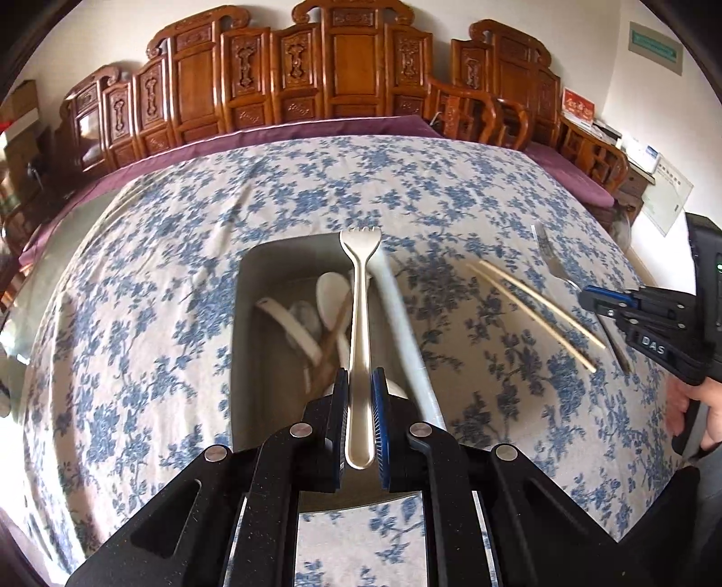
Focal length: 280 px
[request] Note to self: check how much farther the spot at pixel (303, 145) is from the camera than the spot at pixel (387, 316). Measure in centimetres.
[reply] 26.9
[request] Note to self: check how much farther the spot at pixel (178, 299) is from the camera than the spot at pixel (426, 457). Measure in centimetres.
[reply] 19.1
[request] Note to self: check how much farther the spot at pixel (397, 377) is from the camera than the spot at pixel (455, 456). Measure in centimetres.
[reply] 15.4
